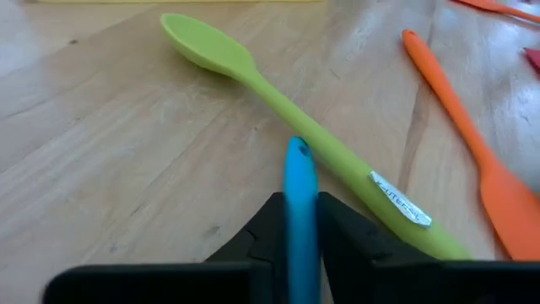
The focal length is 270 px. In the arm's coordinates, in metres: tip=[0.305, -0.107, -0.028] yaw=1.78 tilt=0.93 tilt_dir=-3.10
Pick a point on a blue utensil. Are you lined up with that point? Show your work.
Blue utensil: pixel (299, 198)
Spot straight below the gripper: (297, 202)
Gap right in the image: about -0.003 m
Gap up in the image: about -0.003 m
Image right, in the arm's axes = (cos(yaw), sin(yaw)) = (cos(1.78), sin(1.78)) = (-0.208, 0.978)
Image up, in the arm's axes = (-sin(yaw), cos(yaw)) = (-0.978, -0.208)
Move = gap right * image right + gap up * image up = -0.003 * (-0.208, 0.978) + (-0.003) * (-0.978, -0.208) = (0.004, -0.002) m
Goal = tip + move = (0.305, -0.107) + (0.004, -0.002) = (0.309, -0.109) m
Distance to move = sqrt(0.004^2 + (-0.002)^2) = 0.004 m
Lined up (within 0.02 m)? 0.004 < 0.02, so yes
